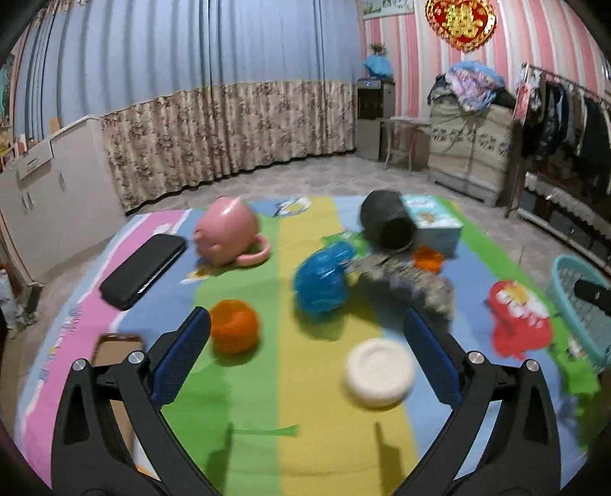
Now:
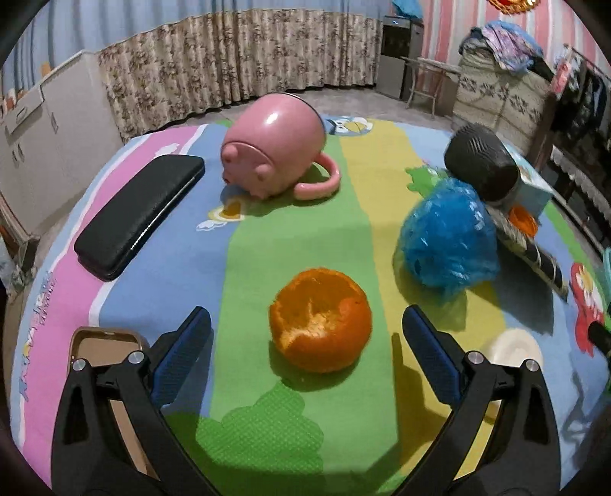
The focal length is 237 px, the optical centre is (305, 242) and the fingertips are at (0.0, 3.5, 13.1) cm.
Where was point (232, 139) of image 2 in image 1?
[199, 228]
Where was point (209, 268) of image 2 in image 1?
[186, 305]
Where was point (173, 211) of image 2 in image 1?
[167, 272]
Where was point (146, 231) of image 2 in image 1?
[149, 282]
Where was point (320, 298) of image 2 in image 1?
[227, 311]
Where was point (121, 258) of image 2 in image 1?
[133, 298]
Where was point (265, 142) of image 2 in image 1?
[217, 231]
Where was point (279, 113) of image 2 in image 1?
[225, 213]
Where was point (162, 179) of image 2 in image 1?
[159, 251]
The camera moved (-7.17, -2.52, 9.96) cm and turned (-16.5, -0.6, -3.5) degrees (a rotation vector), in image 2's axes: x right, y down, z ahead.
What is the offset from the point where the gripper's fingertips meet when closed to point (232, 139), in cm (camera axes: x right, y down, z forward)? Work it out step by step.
Same point in image 1: (199, 228)
Lens distortion: too large to triangulate
Depth ≈ 15.5 cm
Right of the camera ≈ -5.3 cm
Down from the camera ≈ -7.5 cm
From the fingertips = (right, down, depth) − fingertips = (-5.3, -7.5, 15.5) − (0.0, 3.5, 13.1) = (-5.3, -11.0, 2.4) cm
Would the fingertips close on that exact spot? no
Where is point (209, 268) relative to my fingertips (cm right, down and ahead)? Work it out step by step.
Same point in image 1: (186, 305)
Lens distortion: too large to triangulate
Depth ≈ 14.5 cm
Right of the camera ≈ -6.2 cm
Down from the camera ≈ 1.7 cm
From the fingertips = (right, down, depth) − fingertips = (-6.2, 1.7, 14.5) − (0.0, 3.5, 13.1) = (-6.2, -1.8, 1.4) cm
Would the fingertips close on that exact spot? no
